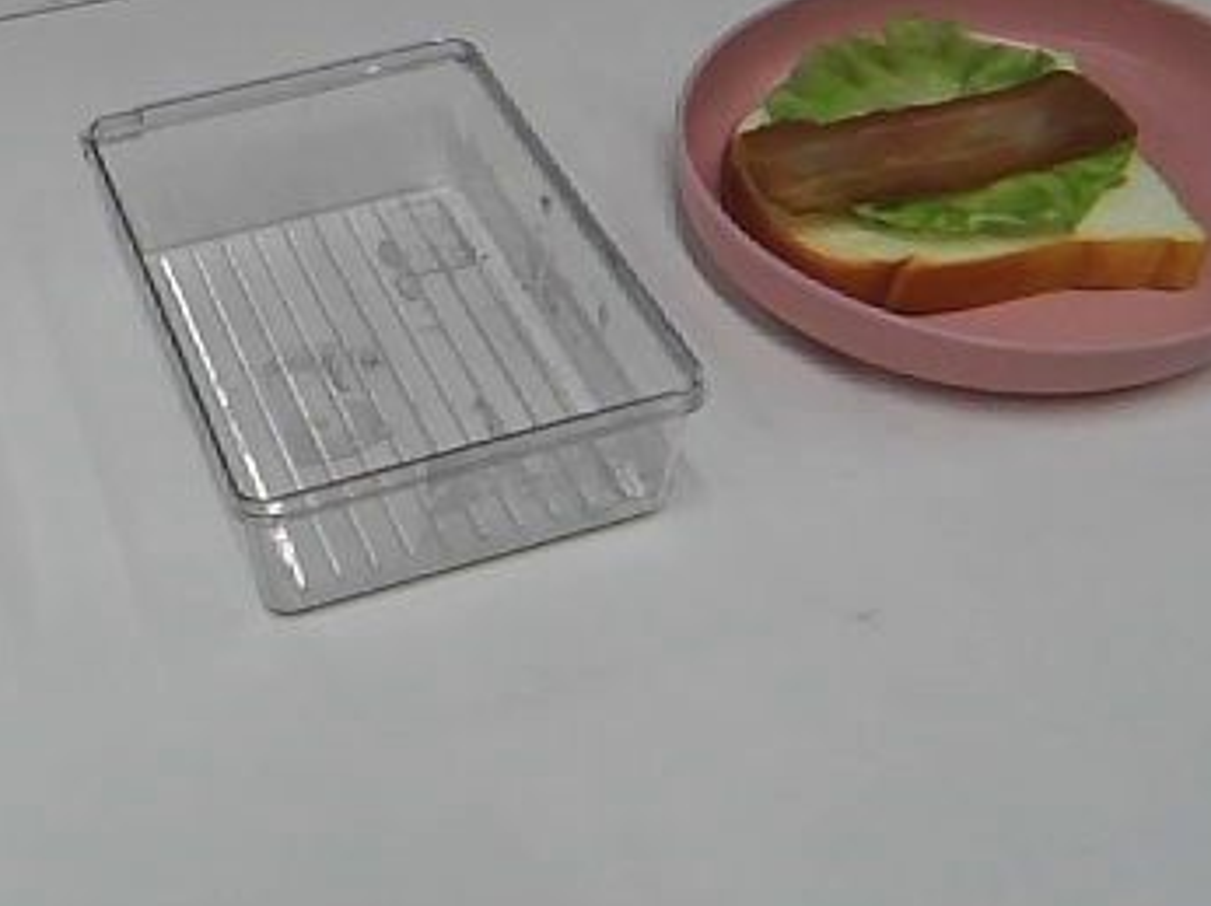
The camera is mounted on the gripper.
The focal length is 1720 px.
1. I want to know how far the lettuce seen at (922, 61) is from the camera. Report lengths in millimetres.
596 millimetres.
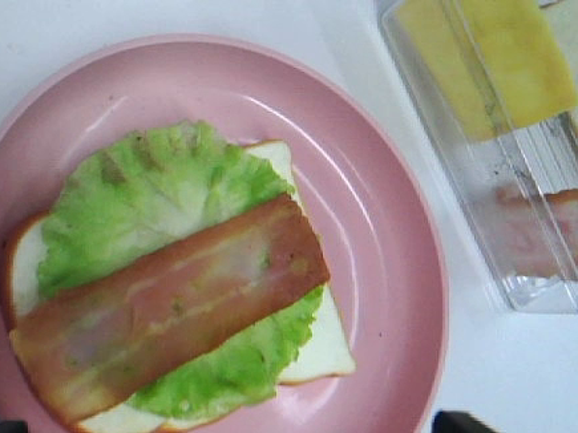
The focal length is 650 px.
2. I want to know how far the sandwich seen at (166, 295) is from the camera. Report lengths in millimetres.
246 millimetres.
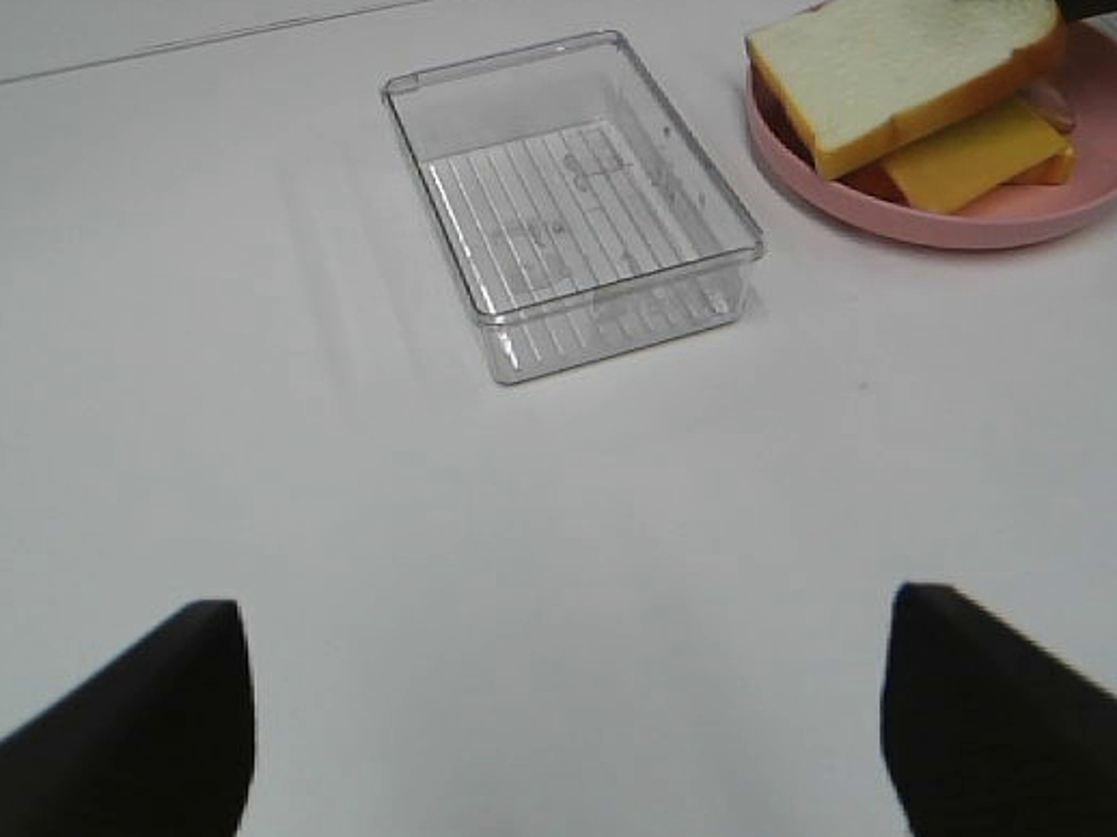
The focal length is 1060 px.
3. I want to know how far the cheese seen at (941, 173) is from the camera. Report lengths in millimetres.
529 millimetres.
